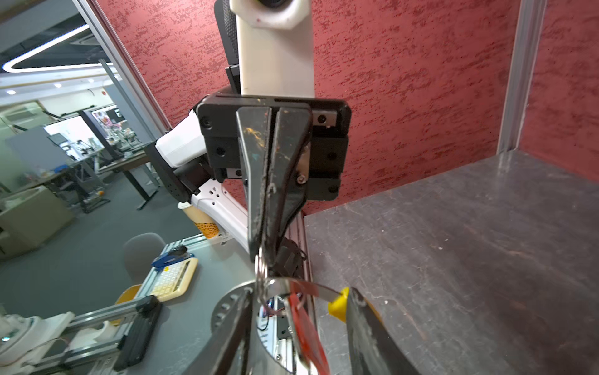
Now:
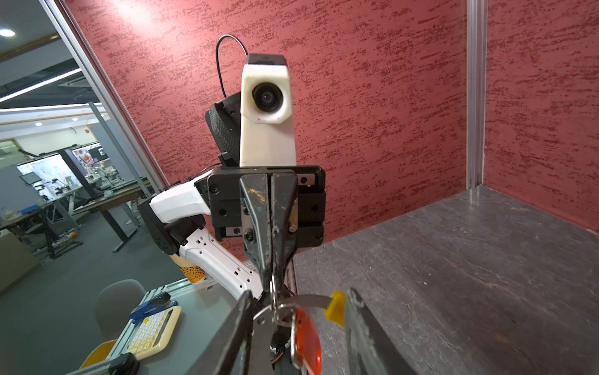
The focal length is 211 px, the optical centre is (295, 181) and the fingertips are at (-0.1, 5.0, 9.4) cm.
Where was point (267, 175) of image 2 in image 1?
[272, 109]
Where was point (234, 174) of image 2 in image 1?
[230, 105]
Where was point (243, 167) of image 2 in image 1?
[244, 96]
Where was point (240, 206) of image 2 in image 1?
[238, 147]
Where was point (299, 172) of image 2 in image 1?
[317, 108]
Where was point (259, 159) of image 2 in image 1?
[264, 86]
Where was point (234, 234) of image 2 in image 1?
[237, 176]
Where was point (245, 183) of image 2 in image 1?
[242, 119]
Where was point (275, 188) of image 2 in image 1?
[280, 129]
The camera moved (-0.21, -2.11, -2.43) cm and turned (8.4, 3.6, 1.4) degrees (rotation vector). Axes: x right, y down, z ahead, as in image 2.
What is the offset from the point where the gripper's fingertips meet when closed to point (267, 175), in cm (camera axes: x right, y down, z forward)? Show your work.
Same point in image 1: (272, 109)
Lens distortion: small, but non-square pixels can throw off triangulation
Estimated depth ≈ 16.9 cm
Right of the camera = (x - centre x) × depth / focal length = (267 - 295) × 16.9 / 211 = -2.2 cm
Down from the camera = (y - centre y) × depth / focal length = (175 - 181) × 16.9 / 211 = -0.5 cm
From the fingertips = (right, down, depth) - fingertips = (-2.2, -0.5, 16.9) - (-0.1, 5.0, 9.4) = (-2.1, -5.5, 7.5) cm
Between the fingers? no
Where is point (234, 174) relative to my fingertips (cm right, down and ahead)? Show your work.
Same point in image 1: (230, 105)
Lens distortion: small, but non-square pixels can throw off triangulation
Estimated depth ≈ 16.7 cm
Right of the camera = (x - centre x) × depth / focal length = (234 - 295) × 16.7 / 211 = -4.8 cm
Down from the camera = (y - centre y) × depth / focal length = (174 - 181) × 16.7 / 211 = -0.6 cm
From the fingertips = (right, down, depth) - fingertips = (-4.8, -0.6, 16.7) - (-0.1, 5.0, 9.4) = (-4.7, -5.6, 7.3) cm
Between the fingers? no
